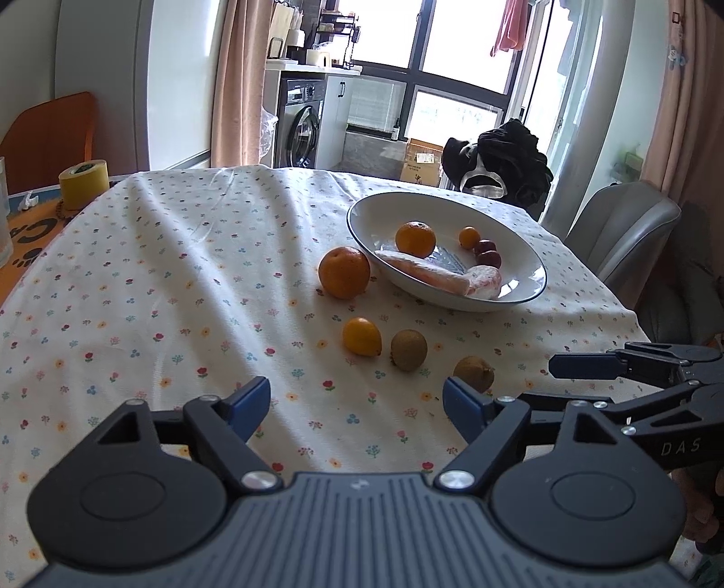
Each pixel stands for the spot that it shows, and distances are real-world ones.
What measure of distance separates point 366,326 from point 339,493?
0.17 m

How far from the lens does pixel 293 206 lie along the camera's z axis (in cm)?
37.5

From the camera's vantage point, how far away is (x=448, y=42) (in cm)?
201.2

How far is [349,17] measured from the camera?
6.538 ft

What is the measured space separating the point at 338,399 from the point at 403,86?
2887mm

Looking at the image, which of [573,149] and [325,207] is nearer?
[325,207]

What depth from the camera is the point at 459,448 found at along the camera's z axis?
0.598ft

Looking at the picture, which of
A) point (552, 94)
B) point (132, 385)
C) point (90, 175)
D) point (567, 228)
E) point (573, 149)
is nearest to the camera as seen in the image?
point (132, 385)

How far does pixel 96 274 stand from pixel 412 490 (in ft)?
1.03

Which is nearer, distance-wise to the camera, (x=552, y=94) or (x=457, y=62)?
(x=552, y=94)

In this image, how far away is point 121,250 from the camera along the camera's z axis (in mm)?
274

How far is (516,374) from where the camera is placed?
23.8 centimetres

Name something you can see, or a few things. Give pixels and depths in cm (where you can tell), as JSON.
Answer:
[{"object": "large orange", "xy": [343, 272], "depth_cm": 25.6}, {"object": "white bowl", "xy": [521, 253], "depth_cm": 34.1}, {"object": "small orange fruit", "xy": [362, 336], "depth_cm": 22.2}, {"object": "yellow tape roll", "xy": [84, 181], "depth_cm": 32.3}, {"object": "grey chair", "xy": [619, 234]}]

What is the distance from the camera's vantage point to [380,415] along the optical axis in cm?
19.5

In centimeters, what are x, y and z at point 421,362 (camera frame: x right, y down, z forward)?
(4.3, 4.1, 22.3)

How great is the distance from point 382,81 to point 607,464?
300.4 centimetres

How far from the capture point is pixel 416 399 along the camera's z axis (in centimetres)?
20.9

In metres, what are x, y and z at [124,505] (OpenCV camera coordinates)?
(-0.043, 0.037, 0.042)
